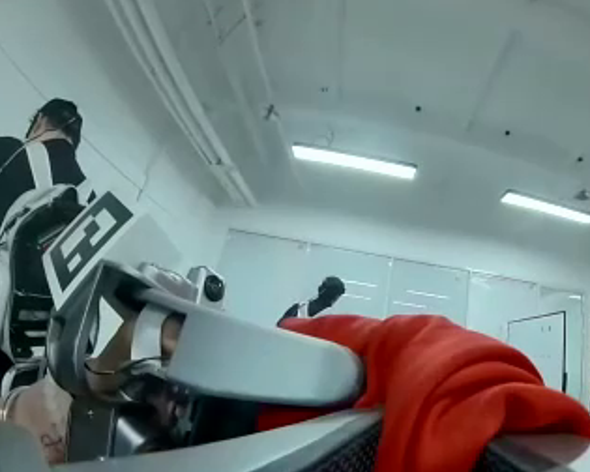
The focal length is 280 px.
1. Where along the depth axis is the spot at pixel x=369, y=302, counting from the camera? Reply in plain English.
The camera is 3.51 metres from the spot at pixel x=369, y=302.
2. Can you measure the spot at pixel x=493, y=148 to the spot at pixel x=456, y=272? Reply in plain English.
It's about 1.75 metres.
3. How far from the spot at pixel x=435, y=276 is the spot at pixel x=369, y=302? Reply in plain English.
Roughly 0.98 metres.
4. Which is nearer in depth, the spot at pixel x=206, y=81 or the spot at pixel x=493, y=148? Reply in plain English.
The spot at pixel x=493, y=148.
